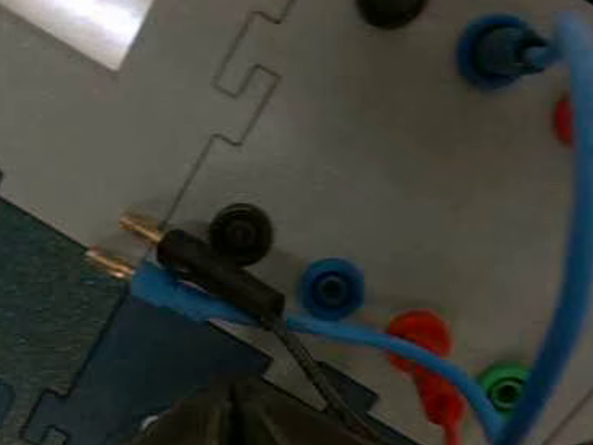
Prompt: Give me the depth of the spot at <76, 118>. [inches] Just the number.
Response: 5.8

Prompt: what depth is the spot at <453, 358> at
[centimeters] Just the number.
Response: 15.8

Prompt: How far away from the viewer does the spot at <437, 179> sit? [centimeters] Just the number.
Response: 14.9

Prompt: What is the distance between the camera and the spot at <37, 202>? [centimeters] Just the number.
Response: 15.0

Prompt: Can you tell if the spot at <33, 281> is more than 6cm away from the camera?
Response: Yes

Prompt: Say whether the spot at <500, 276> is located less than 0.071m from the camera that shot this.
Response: No

